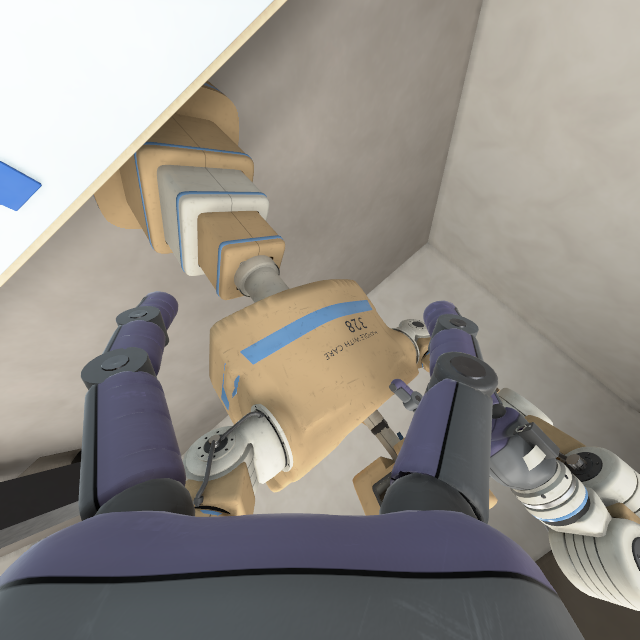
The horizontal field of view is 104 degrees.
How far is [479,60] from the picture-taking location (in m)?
1.643

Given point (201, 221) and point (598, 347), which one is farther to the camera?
point (598, 347)

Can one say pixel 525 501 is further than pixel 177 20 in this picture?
No

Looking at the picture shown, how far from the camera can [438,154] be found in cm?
229.7

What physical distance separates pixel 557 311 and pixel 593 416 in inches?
53.43

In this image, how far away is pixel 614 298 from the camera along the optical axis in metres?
2.055

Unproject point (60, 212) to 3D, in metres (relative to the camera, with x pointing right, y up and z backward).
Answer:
(-0.368, 0.152, -0.354)

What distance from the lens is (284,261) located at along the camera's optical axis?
207.4 cm

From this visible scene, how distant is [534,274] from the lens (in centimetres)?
257.8

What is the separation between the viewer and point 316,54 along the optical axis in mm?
1121

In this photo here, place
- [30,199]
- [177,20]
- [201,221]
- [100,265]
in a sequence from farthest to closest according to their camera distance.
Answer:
[100,265] > [201,221] > [30,199] > [177,20]

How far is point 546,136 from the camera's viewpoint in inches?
64.59

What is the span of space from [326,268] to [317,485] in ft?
9.976

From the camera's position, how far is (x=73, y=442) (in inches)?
84.07

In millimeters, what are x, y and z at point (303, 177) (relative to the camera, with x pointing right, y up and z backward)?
(-104, 896, -1569)

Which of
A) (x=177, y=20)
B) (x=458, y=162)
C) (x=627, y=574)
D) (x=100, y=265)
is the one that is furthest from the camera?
(x=458, y=162)

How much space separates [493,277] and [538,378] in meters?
1.369

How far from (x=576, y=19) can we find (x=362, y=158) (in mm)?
1133

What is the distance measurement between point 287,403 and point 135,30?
51.0cm

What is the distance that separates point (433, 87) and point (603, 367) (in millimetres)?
3293

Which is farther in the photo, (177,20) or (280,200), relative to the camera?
(280,200)

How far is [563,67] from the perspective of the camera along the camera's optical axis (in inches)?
53.29

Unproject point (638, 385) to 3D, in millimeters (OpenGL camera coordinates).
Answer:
(3193, -657, -2502)
